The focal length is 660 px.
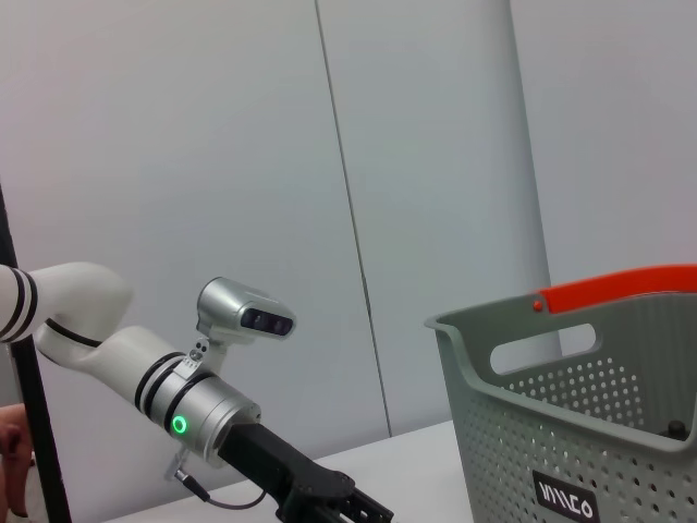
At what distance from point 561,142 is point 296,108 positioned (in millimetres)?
335

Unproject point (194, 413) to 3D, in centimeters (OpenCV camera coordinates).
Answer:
(-12.5, 11.7, 51.6)

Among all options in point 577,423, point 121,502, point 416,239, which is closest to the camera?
point 577,423

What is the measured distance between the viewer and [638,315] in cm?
60.0

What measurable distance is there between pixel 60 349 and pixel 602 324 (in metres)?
0.470

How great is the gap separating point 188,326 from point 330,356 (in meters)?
0.183

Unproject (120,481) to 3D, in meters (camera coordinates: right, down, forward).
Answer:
(-0.270, 0.250, 0.766)

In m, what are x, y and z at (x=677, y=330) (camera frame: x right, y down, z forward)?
(0.285, 0.059, 0.588)

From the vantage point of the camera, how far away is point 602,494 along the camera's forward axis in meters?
0.352

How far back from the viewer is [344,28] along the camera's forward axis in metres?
0.824

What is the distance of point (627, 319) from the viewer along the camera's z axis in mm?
601

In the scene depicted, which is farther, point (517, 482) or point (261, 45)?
point (261, 45)

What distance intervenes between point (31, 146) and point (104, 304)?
26.5cm

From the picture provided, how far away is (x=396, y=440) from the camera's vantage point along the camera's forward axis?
83.6 centimetres

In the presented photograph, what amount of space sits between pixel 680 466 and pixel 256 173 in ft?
1.972

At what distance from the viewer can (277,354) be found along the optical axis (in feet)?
2.707

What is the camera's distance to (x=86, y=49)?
2.409ft

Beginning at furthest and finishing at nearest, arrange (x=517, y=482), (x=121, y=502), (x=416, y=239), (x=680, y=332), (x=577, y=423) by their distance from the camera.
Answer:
1. (x=416, y=239)
2. (x=121, y=502)
3. (x=680, y=332)
4. (x=517, y=482)
5. (x=577, y=423)

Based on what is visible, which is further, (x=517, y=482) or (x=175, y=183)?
(x=175, y=183)

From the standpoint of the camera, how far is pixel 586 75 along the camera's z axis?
777 millimetres

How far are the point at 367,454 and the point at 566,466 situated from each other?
45.6 cm

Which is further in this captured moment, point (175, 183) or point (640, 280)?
point (175, 183)

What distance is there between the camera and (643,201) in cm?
73.9
